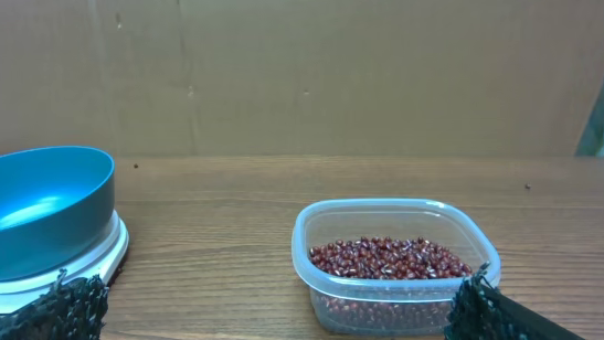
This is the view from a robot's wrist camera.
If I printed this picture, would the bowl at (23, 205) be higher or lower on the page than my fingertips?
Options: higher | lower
higher

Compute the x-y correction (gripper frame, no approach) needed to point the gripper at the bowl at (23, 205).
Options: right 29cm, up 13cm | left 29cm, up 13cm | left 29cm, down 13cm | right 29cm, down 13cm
left 29cm, down 13cm

